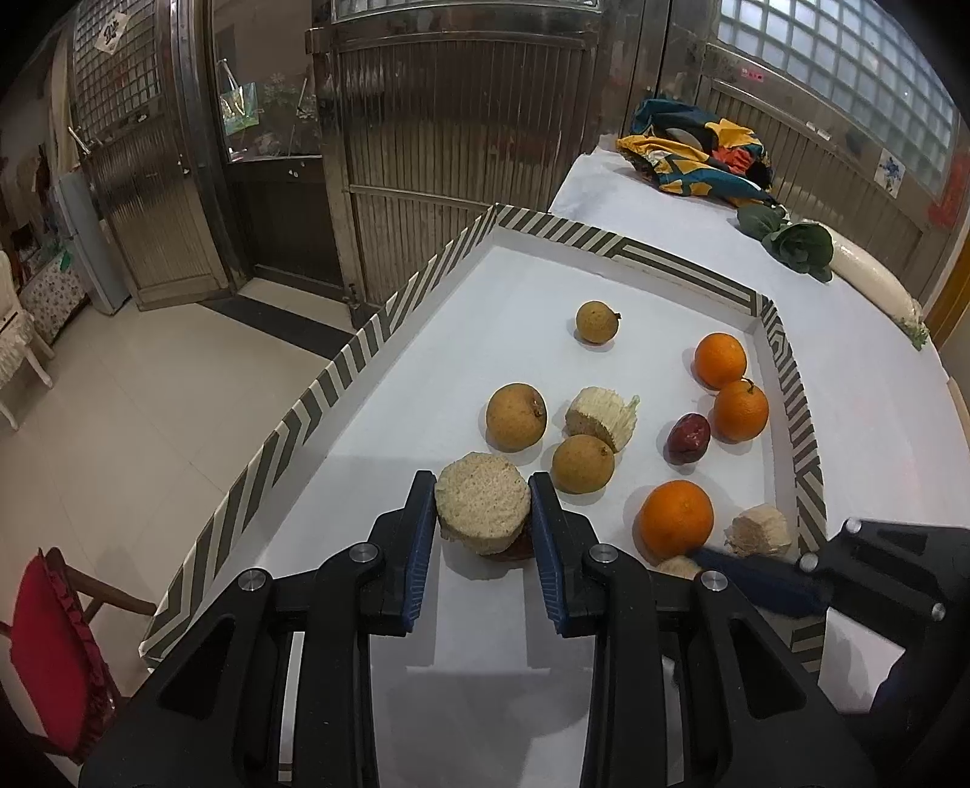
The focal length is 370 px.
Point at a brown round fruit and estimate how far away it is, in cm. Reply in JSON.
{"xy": [516, 408], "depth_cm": 14.7}
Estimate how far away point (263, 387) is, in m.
1.15
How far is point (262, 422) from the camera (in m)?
1.06
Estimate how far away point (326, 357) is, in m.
1.25
